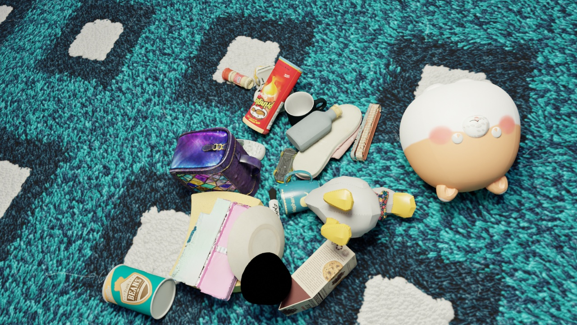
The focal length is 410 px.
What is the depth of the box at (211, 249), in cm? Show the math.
Opposite edges: (241, 204), (201, 292)
Real size across the view ≈ 23.5 cm
Apparent size = sqrt((241 - 201)^2 + (292 - 204)^2) = 97 px
Distance = focal length * real size / apparent size = 410 * 23.5 / 97 = 99.3 cm
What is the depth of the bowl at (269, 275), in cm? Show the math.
Opposite edges: (267, 252), (267, 305)
Real size across the view ≈ 11.8 cm
Apparent size = 305 - 252 = 53 px
Distance = focal length * real size / apparent size = 410 * 11.8 / 53 = 91.3 cm
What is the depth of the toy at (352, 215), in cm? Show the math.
Opposite edges: (321, 234), (412, 195)
Real size across the view ≈ 23.3 cm
Apparent size = sqrt((412 - 321)^2 + (234 - 195)^2) = 99 px
Distance = focal length * real size / apparent size = 410 * 23.3 / 99 = 96.5 cm
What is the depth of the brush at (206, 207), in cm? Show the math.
Opposite edges: (260, 200), (235, 292)
Real size across the view ≈ 24.7 cm
Apparent size = sqrt((260 - 235)^2 + (292 - 200)^2) = 95 px
Distance = focal length * real size / apparent size = 410 * 24.7 / 95 = 106.6 cm
